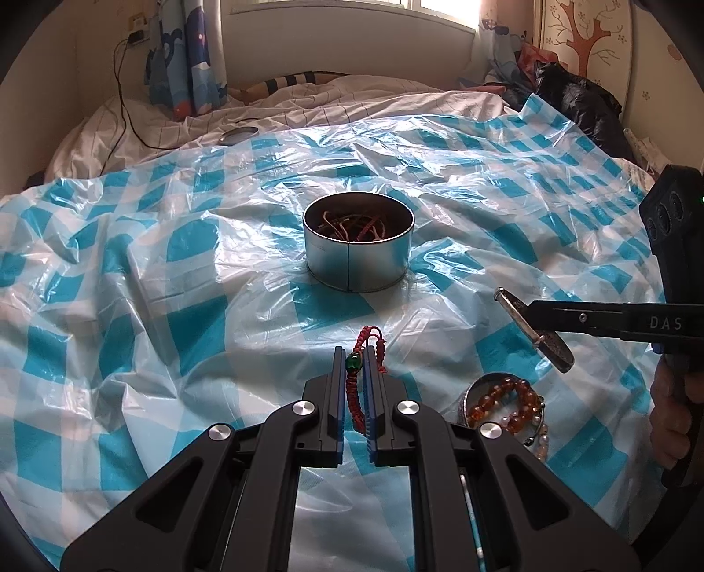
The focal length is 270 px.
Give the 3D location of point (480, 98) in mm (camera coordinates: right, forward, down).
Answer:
(462, 709, -668)

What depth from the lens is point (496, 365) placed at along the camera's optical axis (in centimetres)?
17.4

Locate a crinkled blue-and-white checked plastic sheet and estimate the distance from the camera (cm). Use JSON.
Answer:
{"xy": [176, 273], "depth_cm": 20.6}

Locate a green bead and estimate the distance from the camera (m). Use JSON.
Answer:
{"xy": [353, 361], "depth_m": 0.121}

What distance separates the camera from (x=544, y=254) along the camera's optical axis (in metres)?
0.27

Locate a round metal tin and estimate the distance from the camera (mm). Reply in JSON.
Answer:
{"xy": [359, 247], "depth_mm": 200}

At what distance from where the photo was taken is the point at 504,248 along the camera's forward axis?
0.26 meters

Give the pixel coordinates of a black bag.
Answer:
(581, 106)

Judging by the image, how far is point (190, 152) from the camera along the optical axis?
1.523 feet

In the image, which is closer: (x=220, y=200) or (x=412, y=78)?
(x=220, y=200)

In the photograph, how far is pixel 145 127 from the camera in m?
0.49

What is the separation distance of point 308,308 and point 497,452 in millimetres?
168

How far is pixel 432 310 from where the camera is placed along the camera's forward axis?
200 mm

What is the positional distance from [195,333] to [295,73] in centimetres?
102.3

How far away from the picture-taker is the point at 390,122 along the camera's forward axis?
1.751ft

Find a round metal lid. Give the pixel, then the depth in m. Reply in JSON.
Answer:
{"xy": [239, 135], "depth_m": 0.541}

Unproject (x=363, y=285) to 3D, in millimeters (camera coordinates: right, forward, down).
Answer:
(11, 224, -1)

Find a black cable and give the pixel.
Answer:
(128, 119)

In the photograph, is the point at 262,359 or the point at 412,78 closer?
the point at 262,359

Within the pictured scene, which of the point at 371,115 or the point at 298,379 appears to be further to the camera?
the point at 371,115

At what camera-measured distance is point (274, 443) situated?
0.06 m

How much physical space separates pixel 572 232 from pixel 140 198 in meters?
0.71

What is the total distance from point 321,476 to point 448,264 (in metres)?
0.20
